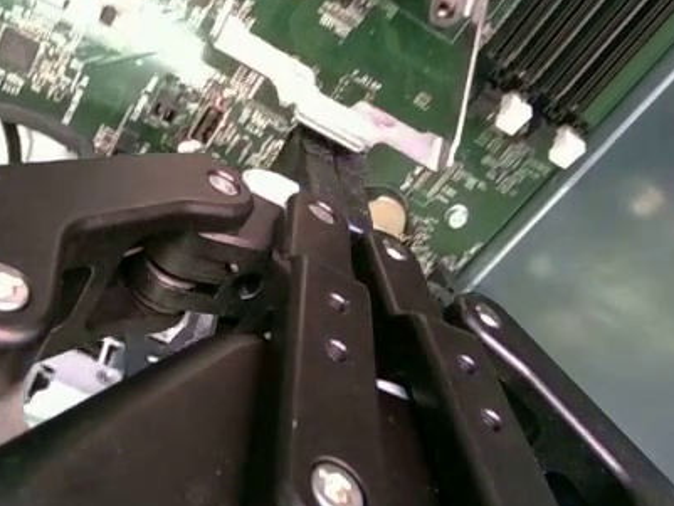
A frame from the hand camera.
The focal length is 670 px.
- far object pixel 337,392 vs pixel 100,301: pixel 100,301
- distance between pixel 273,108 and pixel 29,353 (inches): 5.7
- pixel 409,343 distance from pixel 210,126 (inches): 4.4
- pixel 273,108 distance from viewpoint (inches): 7.9
